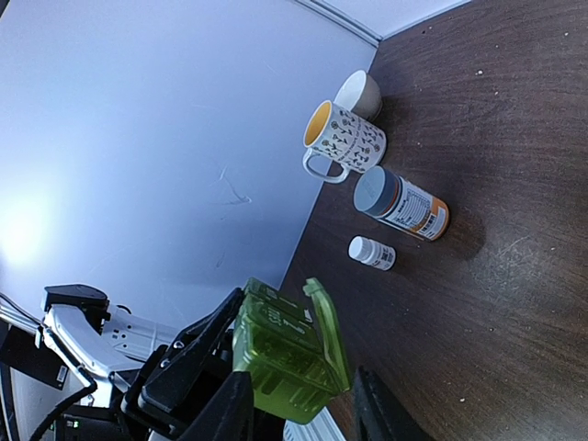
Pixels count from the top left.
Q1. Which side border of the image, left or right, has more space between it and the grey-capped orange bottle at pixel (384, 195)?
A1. Left.

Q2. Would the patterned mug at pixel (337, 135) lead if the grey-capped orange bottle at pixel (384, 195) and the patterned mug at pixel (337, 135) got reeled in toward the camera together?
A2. No.

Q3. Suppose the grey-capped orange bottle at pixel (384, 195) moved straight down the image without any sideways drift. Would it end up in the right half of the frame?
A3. Yes.

